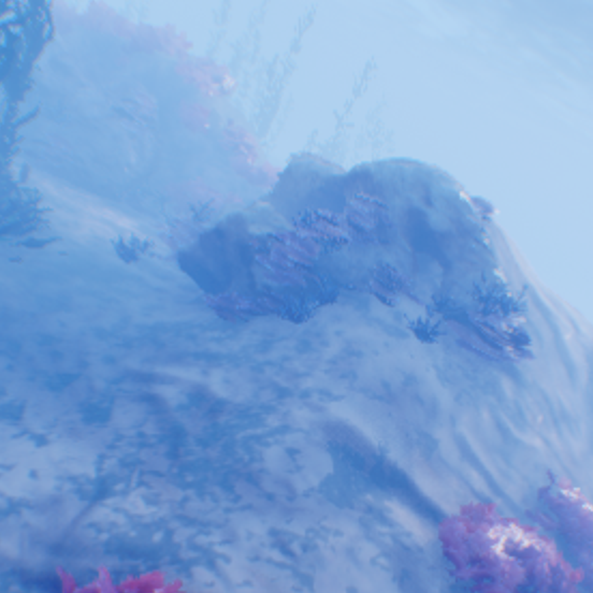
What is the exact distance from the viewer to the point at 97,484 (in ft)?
28.2

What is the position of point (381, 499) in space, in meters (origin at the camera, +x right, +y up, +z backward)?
(1.18, -2.82, -9.05)

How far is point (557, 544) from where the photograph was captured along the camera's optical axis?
1034 cm

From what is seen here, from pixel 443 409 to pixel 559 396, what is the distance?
367cm

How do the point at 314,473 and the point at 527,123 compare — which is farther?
the point at 527,123

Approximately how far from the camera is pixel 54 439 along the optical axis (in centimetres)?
918

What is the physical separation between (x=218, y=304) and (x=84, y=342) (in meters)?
2.26

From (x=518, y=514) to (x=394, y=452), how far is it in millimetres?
2468

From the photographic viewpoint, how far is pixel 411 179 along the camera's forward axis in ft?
44.4

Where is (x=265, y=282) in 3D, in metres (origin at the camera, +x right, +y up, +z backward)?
(-0.49, 0.13, -12.21)

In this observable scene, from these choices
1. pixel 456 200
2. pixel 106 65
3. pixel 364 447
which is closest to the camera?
pixel 364 447

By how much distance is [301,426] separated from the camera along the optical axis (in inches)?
381

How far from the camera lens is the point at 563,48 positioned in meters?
37.3

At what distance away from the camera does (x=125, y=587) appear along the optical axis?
683cm

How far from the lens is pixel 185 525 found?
808 centimetres

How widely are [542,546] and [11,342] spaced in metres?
8.35

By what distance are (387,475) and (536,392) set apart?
15.1 ft

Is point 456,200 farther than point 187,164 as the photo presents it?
No

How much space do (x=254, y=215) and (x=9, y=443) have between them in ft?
19.6

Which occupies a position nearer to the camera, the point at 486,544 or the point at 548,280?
the point at 486,544

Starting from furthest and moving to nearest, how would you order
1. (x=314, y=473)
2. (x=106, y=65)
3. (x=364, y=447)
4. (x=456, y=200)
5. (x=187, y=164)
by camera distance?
(x=106, y=65)
(x=187, y=164)
(x=456, y=200)
(x=364, y=447)
(x=314, y=473)

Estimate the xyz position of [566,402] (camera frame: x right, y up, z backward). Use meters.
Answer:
(5.40, -2.15, -13.17)

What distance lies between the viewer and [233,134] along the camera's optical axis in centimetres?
2384
